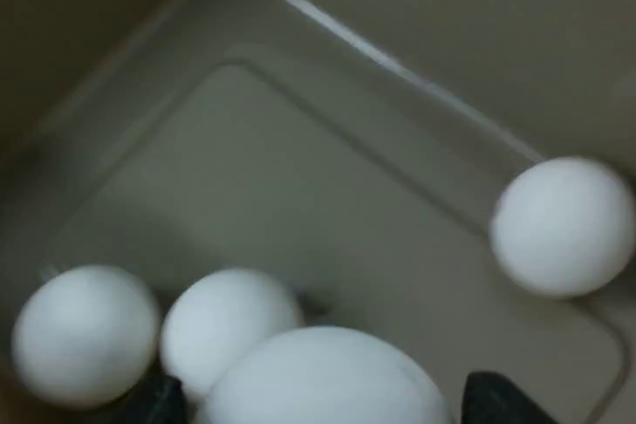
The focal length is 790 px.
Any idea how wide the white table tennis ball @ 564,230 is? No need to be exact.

Approximately 0.04 m.

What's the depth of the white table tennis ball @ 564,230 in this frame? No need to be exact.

Approximately 0.22 m.

